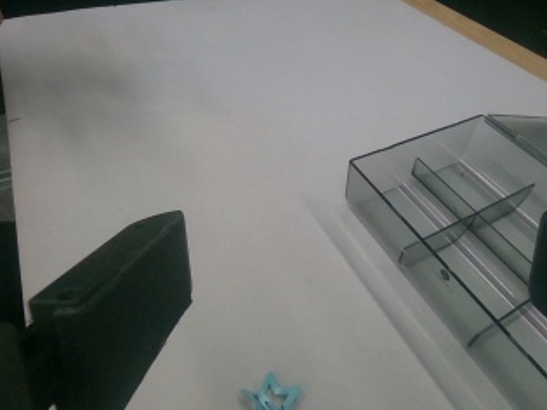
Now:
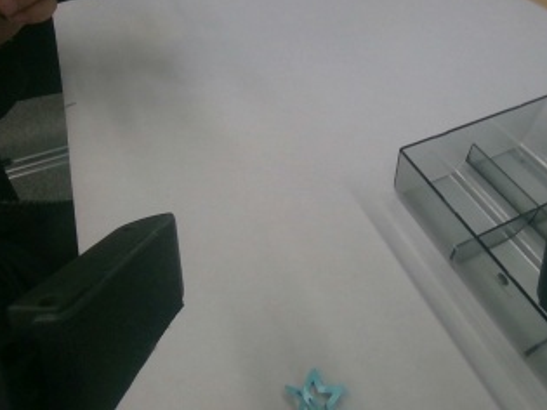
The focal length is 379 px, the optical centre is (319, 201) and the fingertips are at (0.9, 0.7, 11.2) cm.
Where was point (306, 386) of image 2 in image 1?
[262, 389]
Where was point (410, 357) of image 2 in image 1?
[363, 355]
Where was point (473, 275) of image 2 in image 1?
[420, 277]
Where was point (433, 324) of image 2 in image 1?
[384, 323]
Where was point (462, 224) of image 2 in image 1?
[409, 229]
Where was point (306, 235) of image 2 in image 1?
[261, 244]
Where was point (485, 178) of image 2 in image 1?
[429, 189]
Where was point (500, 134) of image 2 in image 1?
[442, 150]
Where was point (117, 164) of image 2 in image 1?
[64, 178]
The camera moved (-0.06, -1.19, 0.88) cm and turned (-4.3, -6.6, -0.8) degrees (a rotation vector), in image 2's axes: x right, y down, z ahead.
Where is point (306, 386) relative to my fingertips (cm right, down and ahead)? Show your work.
Match in image 1: (262, 389)
Lens distortion: small
With the camera's turn undone = (262, 389) rotated by (4.3, 6.6, 0.8) degrees = (305, 353)
Disparity in y = 353 - 386 = -33 px
Pixels from centre = 353 - 201 = 152 px
Depth = (focal length * move down - pixels from centre * move ahead) / disparity = (379 * (-1.19) - 152 * 0.88) / (-33) = (-451.01 - 133.76) / (-33) = -584.77 / (-33) = 17.7 cm
Right of the camera = (x - centre x) * depth / focal length = (306 - 319) * 17.7 / 379 = -0.6 cm
Down from the camera = (y - centre y) * depth / focal length = (386 - 201) * 17.7 / 379 = 8.6 cm
From the fingertips = (right, down, depth) - fingertips = (-0.6, 8.6, 17.7) - (0.9, 0.7, 11.2) = (-1.5, 7.9, 6.5) cm
Between the fingers? no
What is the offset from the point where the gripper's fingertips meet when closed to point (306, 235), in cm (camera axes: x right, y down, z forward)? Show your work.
Match in image 1: (261, 244)
Lens distortion: small
With the camera's turn undone = (261, 244) rotated by (4.3, 6.6, 0.8) degrees = (305, 215)
Disparity in y = 215 - 235 = -20 px
Pixels from centre = 215 - 201 = 14 px
Depth = (focal length * move down - pixels from centre * move ahead) / disparity = (379 * (-1.19) - 14 * 0.88) / (-20) = (-451.01 - 12.32) / (-20) = -463.33 / (-20) = 23.2 cm
Right of the camera = (x - centre x) * depth / focal length = (306 - 319) * 23.2 / 379 = -0.8 cm
Down from the camera = (y - centre y) * depth / focal length = (235 - 201) * 23.2 / 379 = 2.1 cm
From the fingertips = (right, down, depth) - fingertips = (-0.8, 2.1, 23.2) - (0.9, 0.7, 11.2) = (-1.7, 1.4, 12.0) cm
Between the fingers? no
